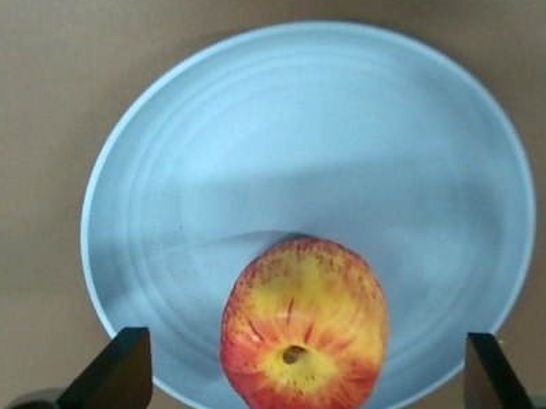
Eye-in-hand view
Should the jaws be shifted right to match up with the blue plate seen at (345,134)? yes
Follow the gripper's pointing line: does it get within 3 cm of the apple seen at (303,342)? yes
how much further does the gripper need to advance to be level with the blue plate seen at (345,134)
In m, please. 0.084 m
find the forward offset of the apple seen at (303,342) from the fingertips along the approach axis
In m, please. 0.041 m
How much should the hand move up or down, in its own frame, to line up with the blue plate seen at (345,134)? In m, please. 0.067 m up
